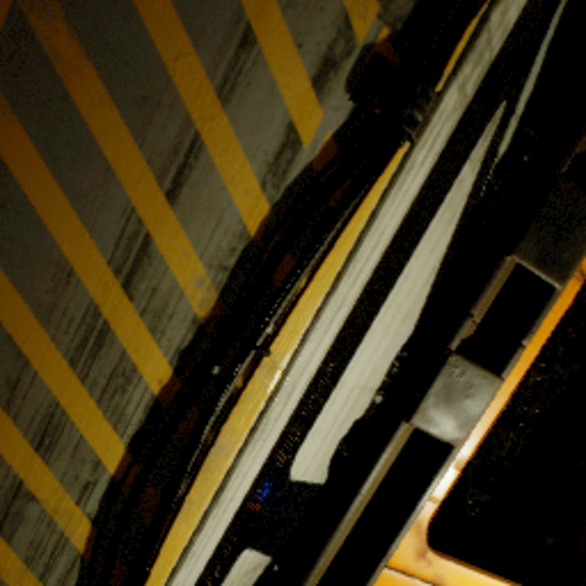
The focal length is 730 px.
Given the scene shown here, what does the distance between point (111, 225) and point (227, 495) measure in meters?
1.66

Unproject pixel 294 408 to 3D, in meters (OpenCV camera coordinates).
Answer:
(0.00, 0.70, 4.43)

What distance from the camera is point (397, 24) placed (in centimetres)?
388

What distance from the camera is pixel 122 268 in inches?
139

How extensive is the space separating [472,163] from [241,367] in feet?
7.74

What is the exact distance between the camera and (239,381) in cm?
390

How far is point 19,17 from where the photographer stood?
318 centimetres

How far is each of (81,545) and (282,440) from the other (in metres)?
1.45

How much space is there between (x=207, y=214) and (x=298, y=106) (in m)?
0.64

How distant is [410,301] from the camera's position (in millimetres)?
5843

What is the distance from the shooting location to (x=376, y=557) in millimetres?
4545

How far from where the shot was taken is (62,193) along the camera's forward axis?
3.36m

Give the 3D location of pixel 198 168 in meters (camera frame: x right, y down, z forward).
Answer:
(-0.47, -0.56, 3.60)

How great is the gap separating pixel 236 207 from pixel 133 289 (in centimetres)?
63

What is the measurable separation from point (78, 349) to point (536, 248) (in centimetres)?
255

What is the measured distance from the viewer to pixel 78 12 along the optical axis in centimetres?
327

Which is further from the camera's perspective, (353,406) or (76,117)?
(353,406)

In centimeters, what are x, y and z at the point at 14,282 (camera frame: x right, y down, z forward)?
(-130, -5, 333)

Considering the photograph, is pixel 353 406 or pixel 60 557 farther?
pixel 353 406

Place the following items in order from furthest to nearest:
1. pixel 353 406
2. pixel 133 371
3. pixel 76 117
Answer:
pixel 353 406, pixel 133 371, pixel 76 117

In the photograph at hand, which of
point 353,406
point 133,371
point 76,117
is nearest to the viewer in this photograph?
point 76,117

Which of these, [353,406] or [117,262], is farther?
[353,406]

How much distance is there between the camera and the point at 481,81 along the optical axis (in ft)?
14.8
